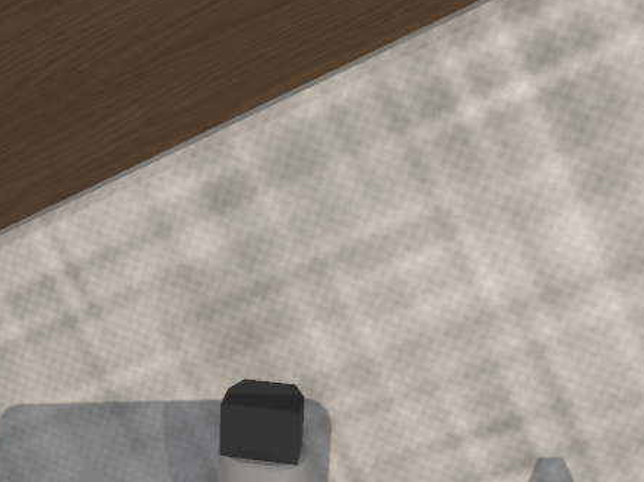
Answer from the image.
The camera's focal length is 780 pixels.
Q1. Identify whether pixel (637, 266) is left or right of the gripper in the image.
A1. Right, judging by the image.

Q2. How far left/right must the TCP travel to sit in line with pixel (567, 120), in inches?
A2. It comes to 1.7 inches right.

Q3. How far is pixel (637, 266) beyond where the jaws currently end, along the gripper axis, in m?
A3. Roughly 0.034 metres.

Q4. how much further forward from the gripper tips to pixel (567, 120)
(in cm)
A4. 3.8 centimetres forward.

